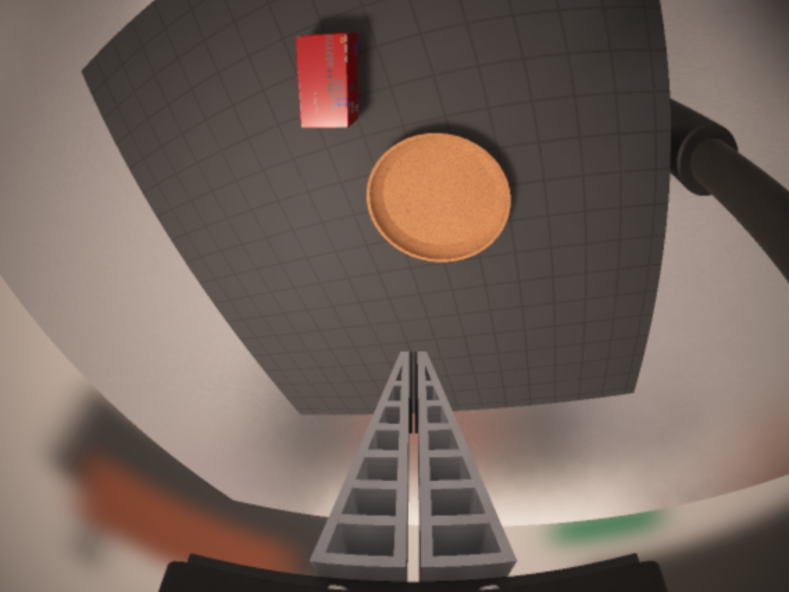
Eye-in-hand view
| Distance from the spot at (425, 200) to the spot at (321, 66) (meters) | 0.190 m |
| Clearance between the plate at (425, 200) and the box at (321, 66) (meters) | 0.046 m |
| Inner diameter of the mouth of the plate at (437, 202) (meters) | 0.153 m |
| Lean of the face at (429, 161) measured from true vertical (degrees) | 90° |
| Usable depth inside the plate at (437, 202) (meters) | 0.014 m |
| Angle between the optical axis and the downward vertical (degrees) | 42° |
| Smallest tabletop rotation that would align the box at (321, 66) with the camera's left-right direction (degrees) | 89° |
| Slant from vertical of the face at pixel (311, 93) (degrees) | 90° |
